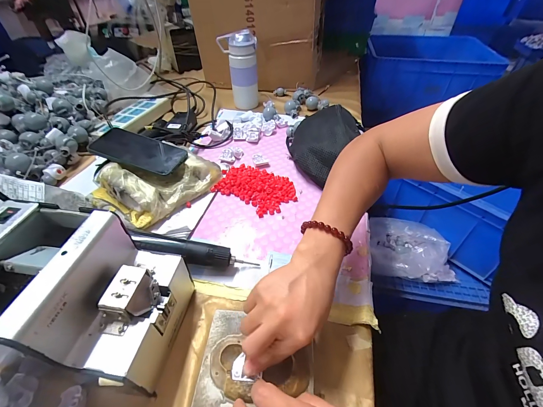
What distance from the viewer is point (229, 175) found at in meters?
0.523

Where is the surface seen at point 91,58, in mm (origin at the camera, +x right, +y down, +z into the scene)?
(-747, -603, 1078)

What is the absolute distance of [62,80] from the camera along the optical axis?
98.8cm

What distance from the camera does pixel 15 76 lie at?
0.797m

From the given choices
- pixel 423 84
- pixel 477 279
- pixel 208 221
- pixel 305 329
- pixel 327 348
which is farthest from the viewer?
pixel 423 84

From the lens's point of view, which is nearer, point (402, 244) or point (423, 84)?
point (402, 244)

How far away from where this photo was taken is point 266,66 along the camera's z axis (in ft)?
2.840

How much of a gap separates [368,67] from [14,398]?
1619 millimetres

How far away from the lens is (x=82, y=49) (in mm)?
1061

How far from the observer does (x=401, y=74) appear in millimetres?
1419

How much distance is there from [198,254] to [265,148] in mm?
348

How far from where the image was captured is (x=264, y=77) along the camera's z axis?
91.4cm

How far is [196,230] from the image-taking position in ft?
1.420

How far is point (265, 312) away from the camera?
0.238 meters

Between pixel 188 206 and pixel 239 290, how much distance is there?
0.193 meters

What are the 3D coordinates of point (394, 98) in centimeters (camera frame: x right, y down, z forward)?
(67.2, -57.5, 142.2)

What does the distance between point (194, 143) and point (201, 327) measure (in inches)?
17.79

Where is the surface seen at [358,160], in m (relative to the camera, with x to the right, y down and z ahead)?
(0.109, -0.054, 0.326)

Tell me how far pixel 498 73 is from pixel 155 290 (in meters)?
1.944

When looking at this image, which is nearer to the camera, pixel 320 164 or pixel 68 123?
pixel 320 164

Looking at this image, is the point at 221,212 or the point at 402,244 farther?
the point at 402,244

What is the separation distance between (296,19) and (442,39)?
172.0 cm

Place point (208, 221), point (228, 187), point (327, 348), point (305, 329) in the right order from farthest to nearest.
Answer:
point (228, 187) → point (208, 221) → point (327, 348) → point (305, 329)
